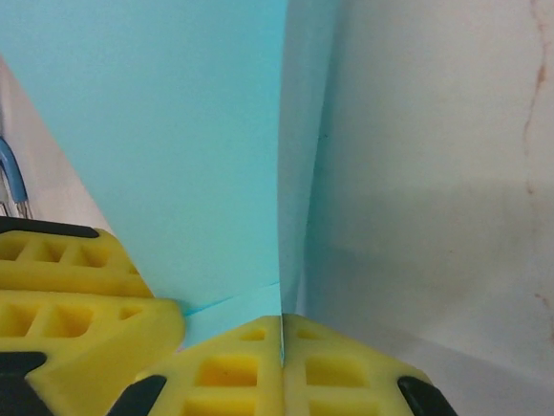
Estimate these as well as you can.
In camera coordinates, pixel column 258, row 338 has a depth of 8.1 cm.
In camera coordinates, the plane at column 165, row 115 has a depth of 9.3 cm.
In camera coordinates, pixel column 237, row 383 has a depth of 7.4 cm.
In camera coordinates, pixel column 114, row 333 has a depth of 9.5 cm.
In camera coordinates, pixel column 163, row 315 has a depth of 10.7 cm.
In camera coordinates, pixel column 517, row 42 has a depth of 7.3 cm.
